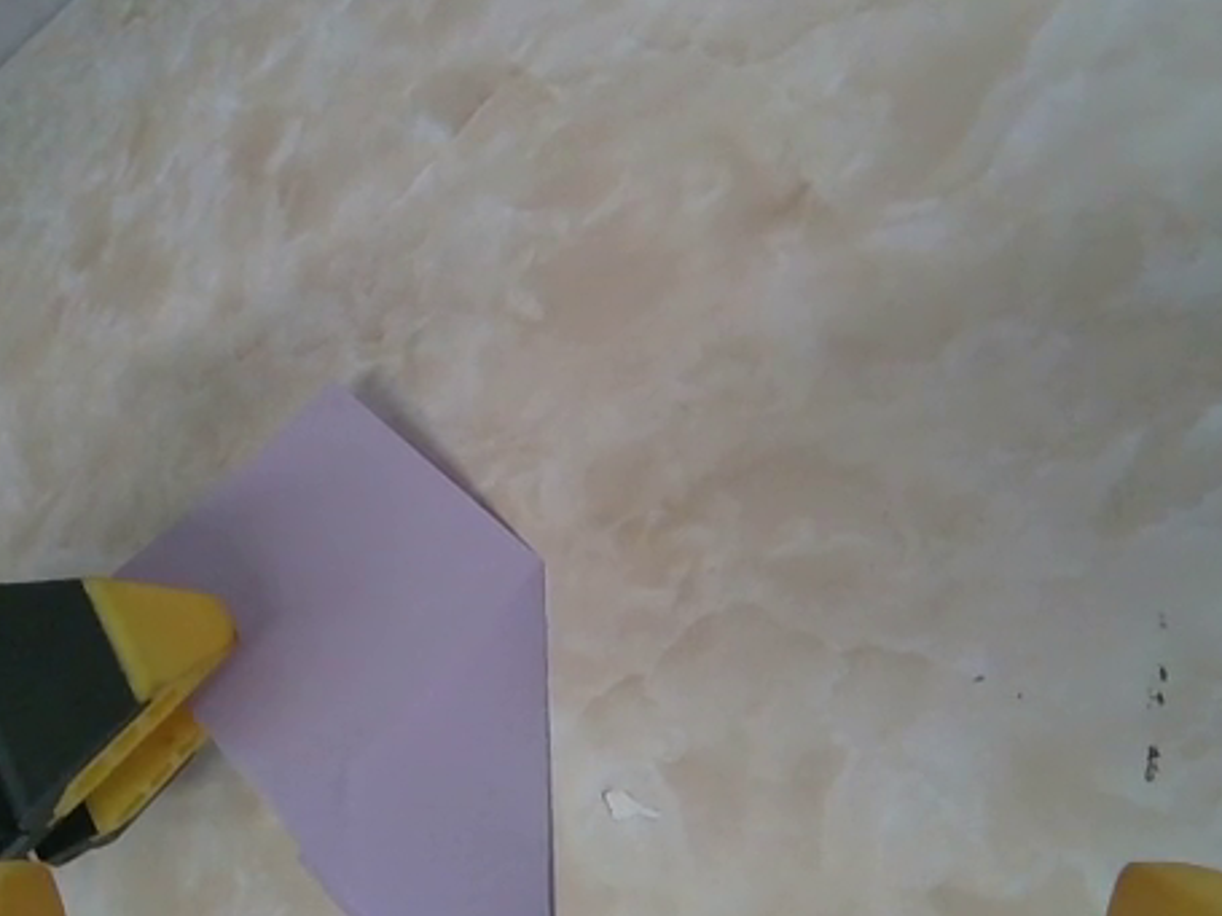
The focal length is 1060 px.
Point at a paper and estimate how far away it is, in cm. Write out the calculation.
Pixel: (380, 702)
Opposite edges: (311, 868), (546, 663)
Size in the image = √((546 - 311)² + (868 - 663)²) = 312 px
Physical size ≈ 8.3 cm
Depth = focal length × physical size / size in the image = 1060 × 8.3 / 312 = 28.2 cm
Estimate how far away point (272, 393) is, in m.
0.386
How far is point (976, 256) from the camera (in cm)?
23.0
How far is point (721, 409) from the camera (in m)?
0.262
